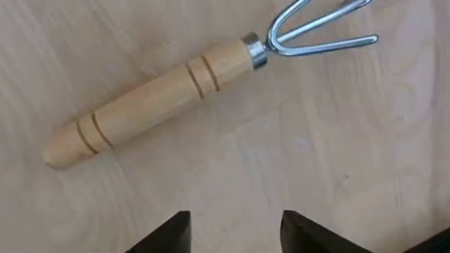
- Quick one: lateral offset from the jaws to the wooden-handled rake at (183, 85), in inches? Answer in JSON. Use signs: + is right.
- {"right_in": -0.7}
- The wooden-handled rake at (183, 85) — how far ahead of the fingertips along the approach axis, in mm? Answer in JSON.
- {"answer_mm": 28}
